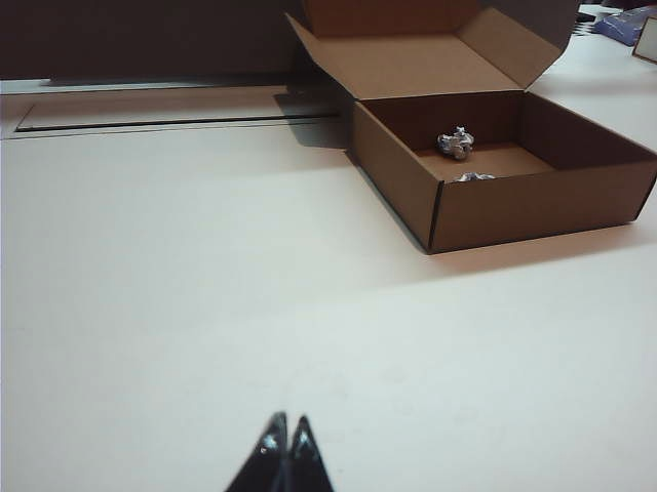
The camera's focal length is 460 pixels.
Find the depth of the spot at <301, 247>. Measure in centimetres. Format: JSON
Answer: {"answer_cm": 36.4}
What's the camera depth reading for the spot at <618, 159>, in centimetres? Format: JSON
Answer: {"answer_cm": 42.1}
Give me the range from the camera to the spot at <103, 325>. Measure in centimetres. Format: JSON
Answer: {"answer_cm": 28.9}
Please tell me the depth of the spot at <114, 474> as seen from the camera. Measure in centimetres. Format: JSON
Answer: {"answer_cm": 21.4}
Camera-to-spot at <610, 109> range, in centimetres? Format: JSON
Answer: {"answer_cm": 65.5}
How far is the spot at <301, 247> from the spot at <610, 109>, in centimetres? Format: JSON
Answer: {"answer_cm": 53.9}
